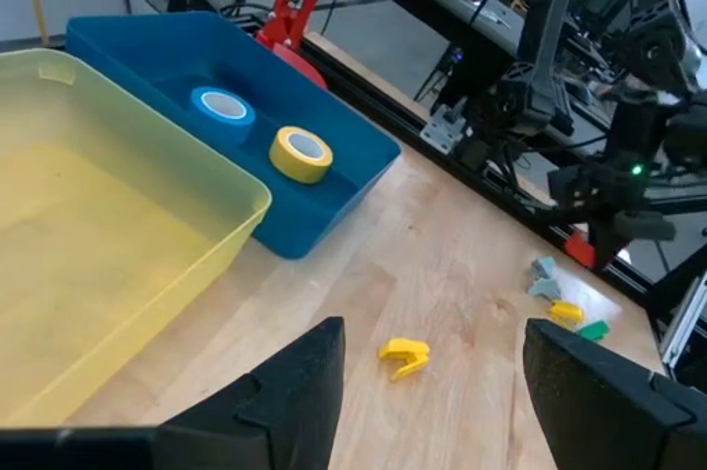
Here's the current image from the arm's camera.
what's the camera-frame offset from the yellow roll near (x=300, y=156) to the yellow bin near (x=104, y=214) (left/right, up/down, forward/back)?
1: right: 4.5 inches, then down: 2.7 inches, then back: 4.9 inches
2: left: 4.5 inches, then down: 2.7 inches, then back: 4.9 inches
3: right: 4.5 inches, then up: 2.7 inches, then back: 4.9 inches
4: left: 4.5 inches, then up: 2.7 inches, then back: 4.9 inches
2: left: 4.5 inches, then down: 2.7 inches, then back: 4.9 inches

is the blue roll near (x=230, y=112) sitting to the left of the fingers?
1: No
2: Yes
2: Yes

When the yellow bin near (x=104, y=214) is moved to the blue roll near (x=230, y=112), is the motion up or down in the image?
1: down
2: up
2: up

